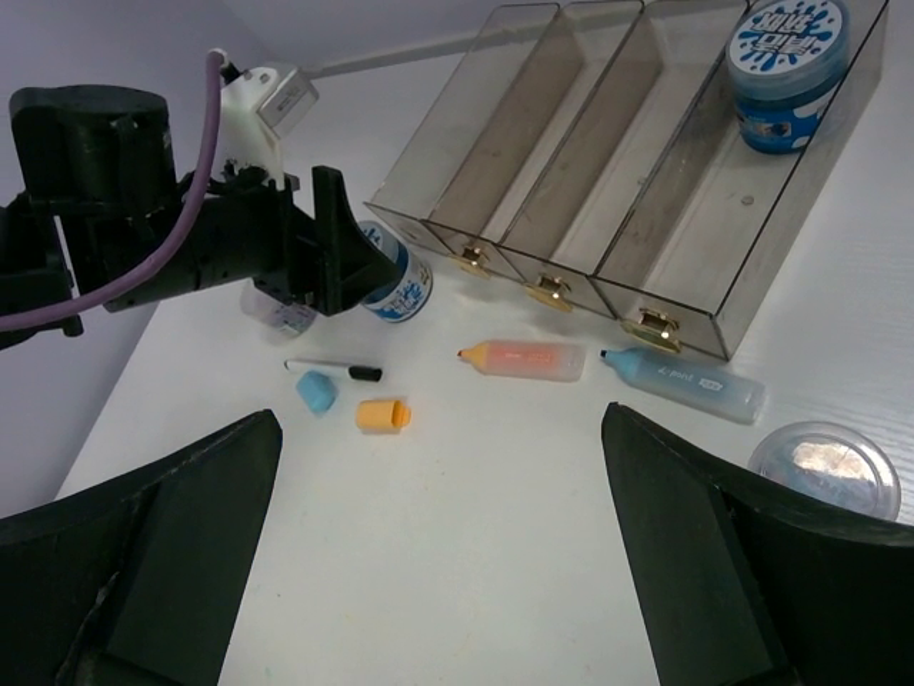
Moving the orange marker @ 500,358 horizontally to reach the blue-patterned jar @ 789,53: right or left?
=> right
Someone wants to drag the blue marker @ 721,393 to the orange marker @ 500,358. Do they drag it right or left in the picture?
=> left
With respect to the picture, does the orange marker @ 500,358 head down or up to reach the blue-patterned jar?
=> up
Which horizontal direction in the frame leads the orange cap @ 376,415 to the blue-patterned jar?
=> right
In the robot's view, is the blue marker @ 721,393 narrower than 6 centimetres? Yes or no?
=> yes
